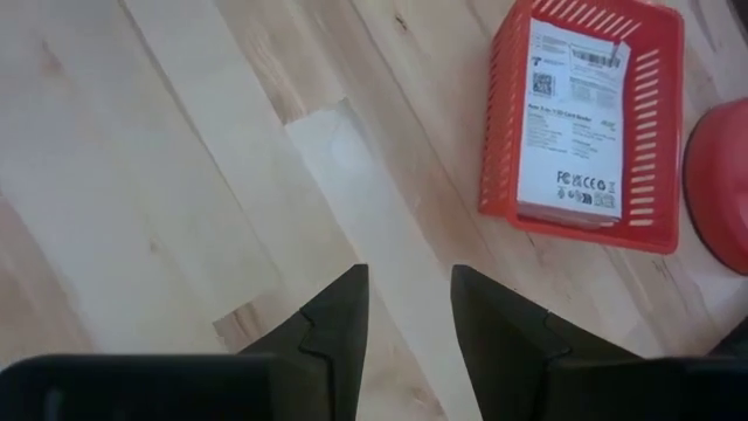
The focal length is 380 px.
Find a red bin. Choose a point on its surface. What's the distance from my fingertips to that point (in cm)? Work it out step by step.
Where the fingertips would meet: pixel (411, 277), depth ≈ 10.9 cm
Red bin: pixel (655, 129), depth ≈ 23.7 cm
Forward = object depth - fingertip depth = 23.7 - 10.9 = 12.8 cm
Right of the fingertips ≈ 16.6 cm
Down from the fingertips ≈ -7.1 cm
Straight-line distance = √(forward² + right² + down²) = √(12.8² + 16.6² + (-7.1)²) = 22.1 cm
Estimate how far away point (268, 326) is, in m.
0.208
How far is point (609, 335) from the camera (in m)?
0.266
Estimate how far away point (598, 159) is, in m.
0.236
